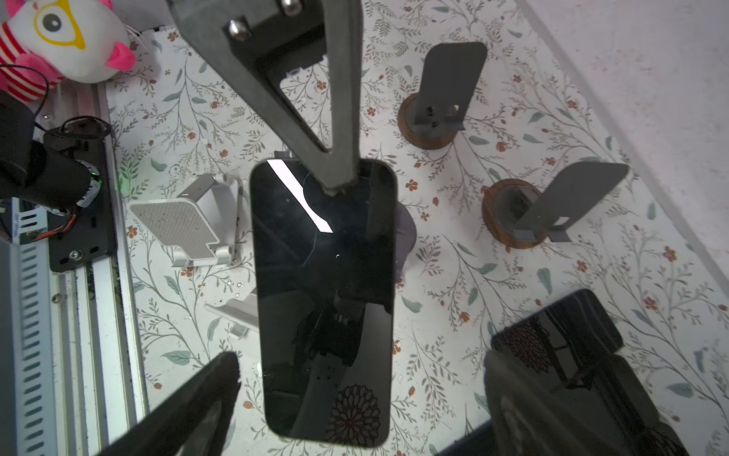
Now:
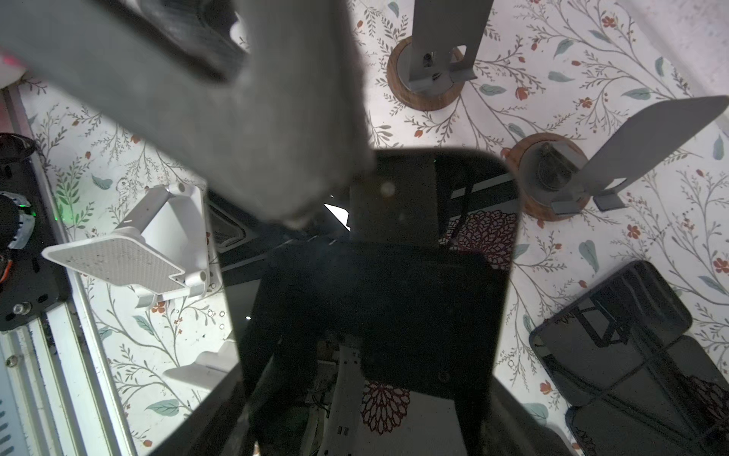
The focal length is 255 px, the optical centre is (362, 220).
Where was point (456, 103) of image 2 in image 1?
[449, 146]
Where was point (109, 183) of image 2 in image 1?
[164, 167]
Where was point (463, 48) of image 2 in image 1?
[457, 106]
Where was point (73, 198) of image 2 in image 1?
[132, 174]
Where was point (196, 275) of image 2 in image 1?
[225, 248]
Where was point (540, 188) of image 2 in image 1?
[509, 220]
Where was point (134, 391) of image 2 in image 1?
[154, 339]
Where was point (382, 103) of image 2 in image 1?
[391, 138]
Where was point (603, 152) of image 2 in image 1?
[548, 192]
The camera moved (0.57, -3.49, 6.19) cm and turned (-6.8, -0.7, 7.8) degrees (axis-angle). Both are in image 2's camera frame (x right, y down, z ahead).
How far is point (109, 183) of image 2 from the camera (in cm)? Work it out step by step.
Match in image 1: (164, 167)
Lens distortion: small
Without the rotation = (164, 167) rotated by (6.8, 0.7, -7.8) degrees = (156, 163)
Shift in x = 156 − 109 = 47 px
Pixels from centre = 156 − 362 = -206 px
Depth = (focal length × move right − pixels from centre × move ahead) ÷ shift = (255 × 0.57 − (-206) × 6.19) ÷ 47 = (145.35 − (-1275.14)) ÷ 47 = 1420.49 ÷ 47 = 30.2 cm
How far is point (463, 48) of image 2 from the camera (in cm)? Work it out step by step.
Match in image 1: (457, 106)
Lens distortion: small, but non-square pixels can throw off triangulation
Depth ≈ 24.7 cm
